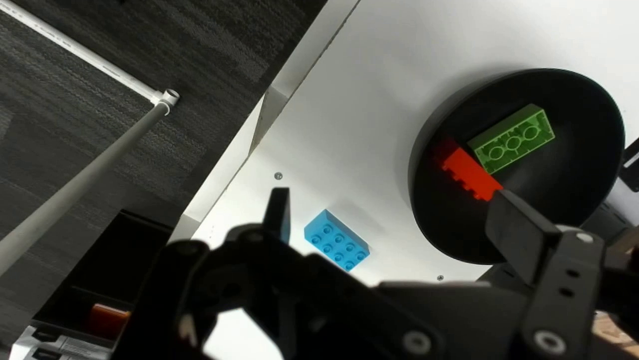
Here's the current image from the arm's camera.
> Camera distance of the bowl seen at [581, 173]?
0.328 m
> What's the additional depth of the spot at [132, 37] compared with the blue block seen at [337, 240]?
0.634 m
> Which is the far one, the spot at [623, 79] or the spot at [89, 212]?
The spot at [89, 212]
